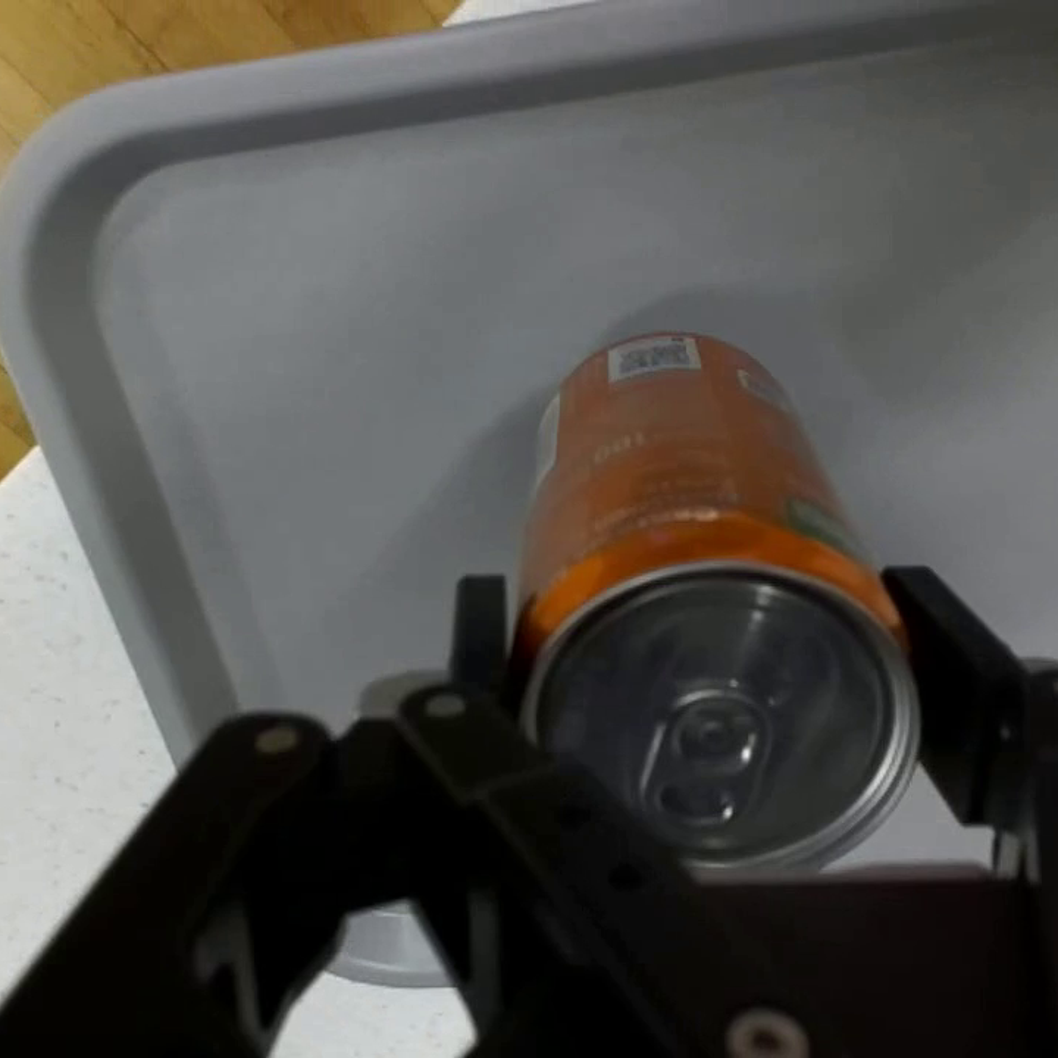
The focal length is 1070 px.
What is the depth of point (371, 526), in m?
0.301
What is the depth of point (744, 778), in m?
0.150
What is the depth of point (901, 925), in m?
0.089
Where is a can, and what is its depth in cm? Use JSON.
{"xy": [714, 673], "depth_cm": 14.6}
